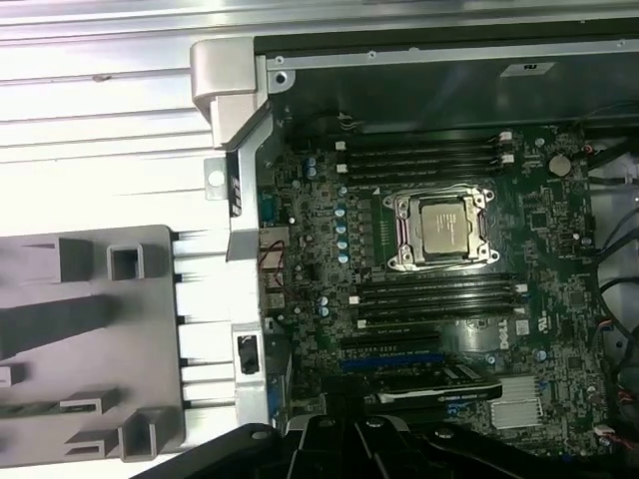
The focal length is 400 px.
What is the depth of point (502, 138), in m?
0.347
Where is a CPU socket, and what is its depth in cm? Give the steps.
Location: (440, 229)
Endpoints: (397, 232), (485, 225)
Span in pixels = √((485 − 397)² + (232 − 225)²) = 88 px
True span ≈ 8.1 cm
Distance = focal length × true span / span in pixels = 400 × 8.1 / 88 = 36.8 cm
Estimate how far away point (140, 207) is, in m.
0.374
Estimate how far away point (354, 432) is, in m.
0.118
